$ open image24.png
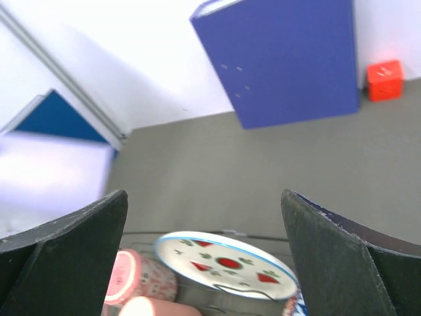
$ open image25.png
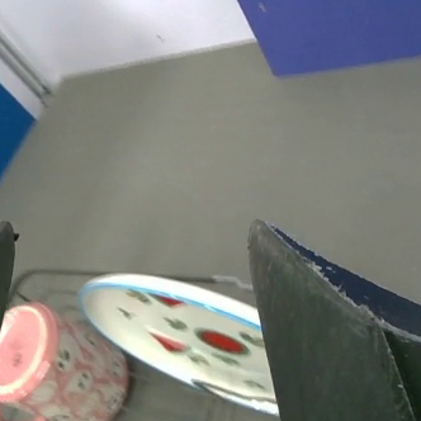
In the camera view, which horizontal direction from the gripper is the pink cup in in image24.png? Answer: Left
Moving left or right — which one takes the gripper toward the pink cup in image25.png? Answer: Left
